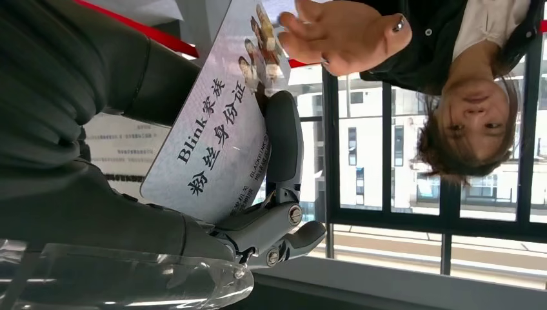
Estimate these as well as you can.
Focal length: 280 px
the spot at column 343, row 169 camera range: 3.8 meters
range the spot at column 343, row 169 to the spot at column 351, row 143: 0.4 meters
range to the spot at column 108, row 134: 3.9 meters
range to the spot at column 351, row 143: 3.8 meters
